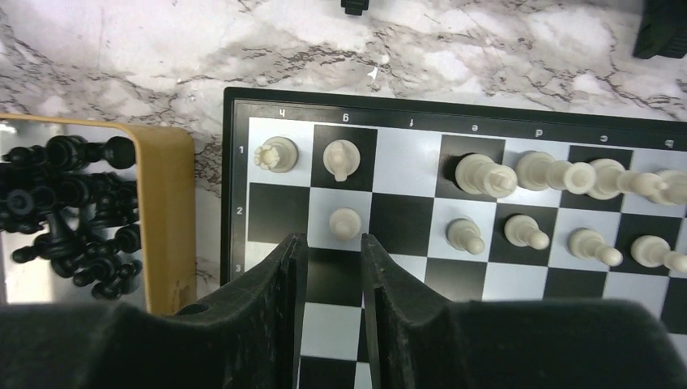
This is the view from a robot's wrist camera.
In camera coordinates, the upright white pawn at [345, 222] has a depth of 7 inches.
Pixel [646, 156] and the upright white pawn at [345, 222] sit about 6 inches from each other.
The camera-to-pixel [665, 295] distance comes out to 7 inches.
